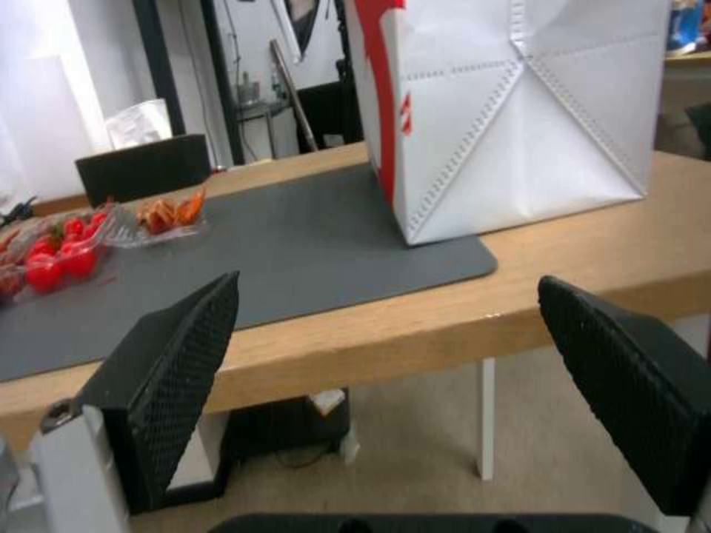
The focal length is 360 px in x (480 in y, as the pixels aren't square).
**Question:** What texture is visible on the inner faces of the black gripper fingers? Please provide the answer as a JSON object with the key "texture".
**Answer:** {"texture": "bumpy grid"}

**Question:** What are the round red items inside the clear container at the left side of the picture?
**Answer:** Red tomatoes

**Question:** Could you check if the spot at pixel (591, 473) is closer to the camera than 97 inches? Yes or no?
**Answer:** yes

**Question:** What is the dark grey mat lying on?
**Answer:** A wooden table

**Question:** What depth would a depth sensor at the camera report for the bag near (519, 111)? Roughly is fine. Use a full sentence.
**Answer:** The camera sees the bag near (519, 111) at a depth of 11 inches.

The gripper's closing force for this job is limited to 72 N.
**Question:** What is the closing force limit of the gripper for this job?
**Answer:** The gripper's closing force is limited to 72 N.

